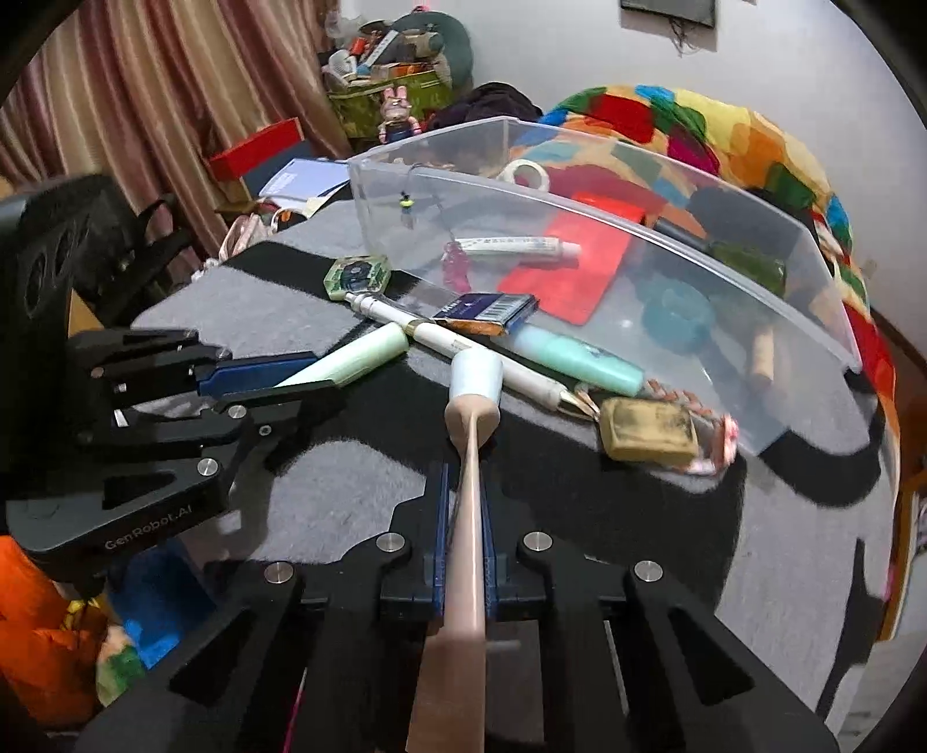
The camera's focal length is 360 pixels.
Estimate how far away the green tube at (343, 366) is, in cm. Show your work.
Real span ≈ 1.6 cm
Edge pixels: (335, 351), (352, 382)
Span in pixels = √((352 − 335)² + (382 − 351)²) = 35 px
Depth = focal length × real span / span in pixels = 360 × 1.6 / 35 = 16.5 cm
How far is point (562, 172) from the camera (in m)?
0.241
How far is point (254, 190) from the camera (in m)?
0.823
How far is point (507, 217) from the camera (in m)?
0.135
